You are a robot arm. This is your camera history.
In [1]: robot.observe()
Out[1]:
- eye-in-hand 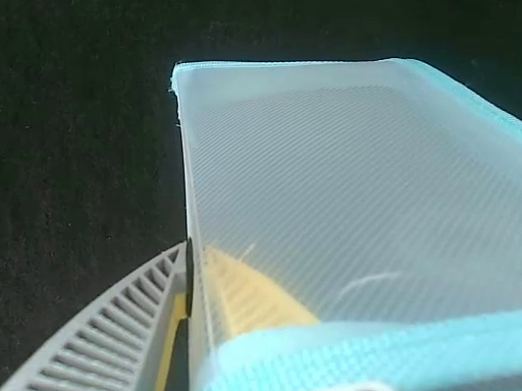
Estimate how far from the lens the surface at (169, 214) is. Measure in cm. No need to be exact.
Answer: The depth is 29 centimeters.
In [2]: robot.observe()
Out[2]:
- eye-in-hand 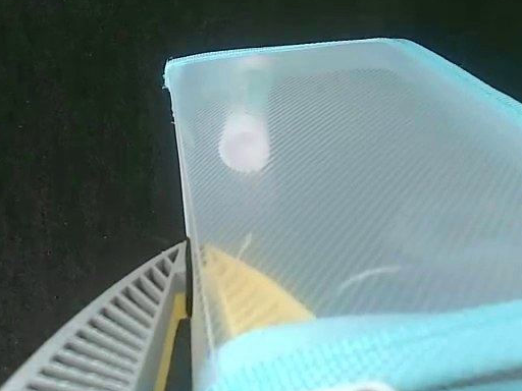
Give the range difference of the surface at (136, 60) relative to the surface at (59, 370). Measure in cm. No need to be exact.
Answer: It's 22 centimeters farther away.
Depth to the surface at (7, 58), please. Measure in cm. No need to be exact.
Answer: Depth: 30 centimeters.
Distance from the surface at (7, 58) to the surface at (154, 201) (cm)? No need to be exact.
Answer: The distance is about 14 centimeters.
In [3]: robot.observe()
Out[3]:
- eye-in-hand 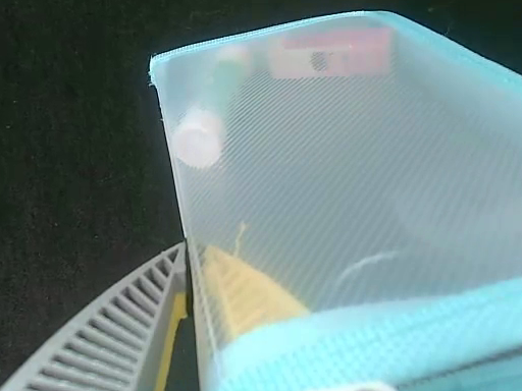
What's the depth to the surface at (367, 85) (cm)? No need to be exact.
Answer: Close to 22 centimeters.
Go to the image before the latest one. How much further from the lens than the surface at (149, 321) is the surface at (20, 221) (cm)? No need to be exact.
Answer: 18 centimeters behind.
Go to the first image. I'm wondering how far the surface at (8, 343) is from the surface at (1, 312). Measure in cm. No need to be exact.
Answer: 2 centimeters
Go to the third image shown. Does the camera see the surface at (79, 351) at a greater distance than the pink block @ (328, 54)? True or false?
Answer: False.
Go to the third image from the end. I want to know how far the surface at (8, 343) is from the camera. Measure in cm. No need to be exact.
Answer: Looks like 29 centimeters.
